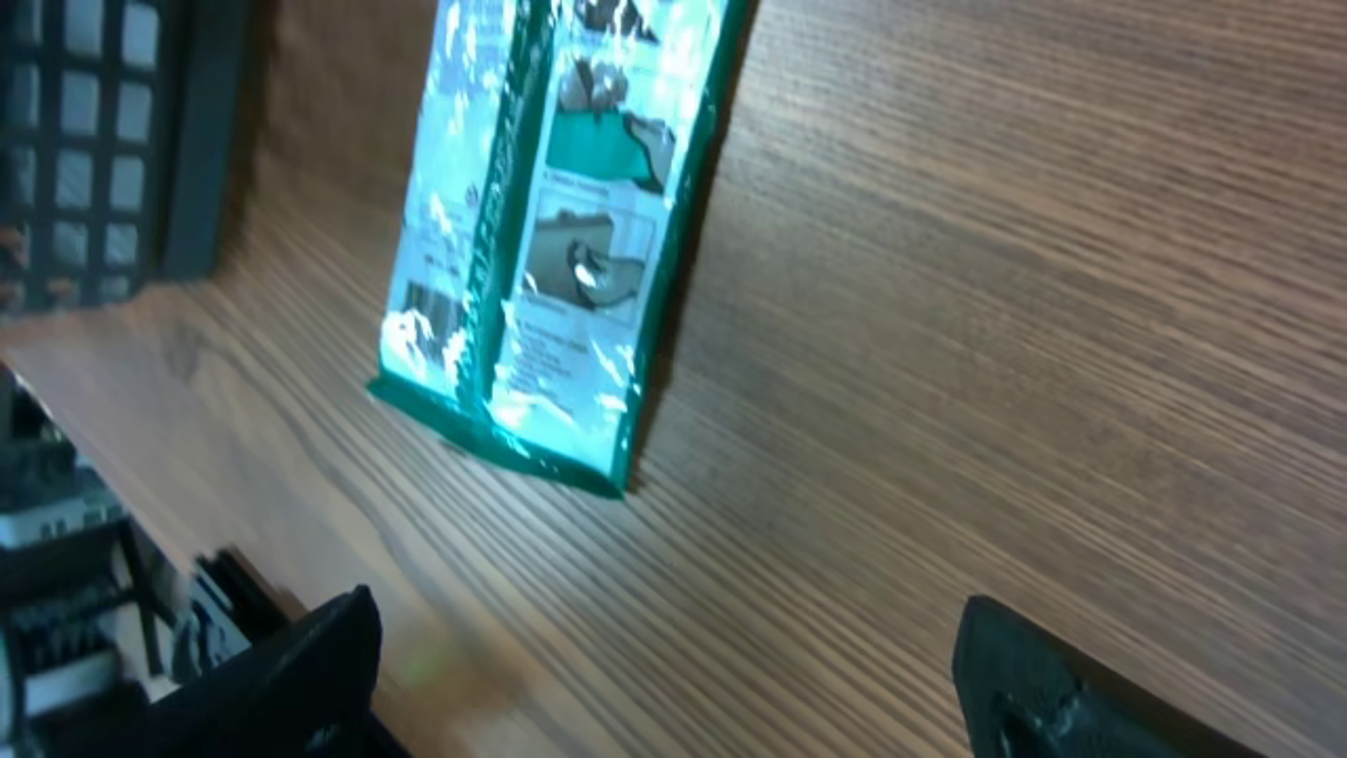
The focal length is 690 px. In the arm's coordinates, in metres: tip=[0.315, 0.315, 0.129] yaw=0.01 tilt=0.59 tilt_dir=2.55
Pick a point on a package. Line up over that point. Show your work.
Package: pixel (577, 85)
Going straight down, the gripper lands at: (883, 448)
Error right in the image ~ -0.106 m
Error up in the image ~ 0.121 m
Image right, in the arm's axes = (cos(yaw), sin(yaw)) = (cos(0.01), sin(0.01)) = (1.000, 0.010)
Image up, in the arm's axes = (-sin(yaw), cos(yaw)) = (-0.010, 1.000)
Move = error right * image right + error up * image up = -0.106 * (1.000, 0.010) + 0.121 * (-0.010, 1.000) = (-0.107, 0.120) m
New position = tip + move = (0.315, 0.315) + (-0.107, 0.120) = (0.208, 0.435) m
Length of the move = sqrt((-0.107)**2 + 0.120**2) = 0.161 m
Lined up to begin with (within 0.02 m)? 0.161 >= 0.02, so no
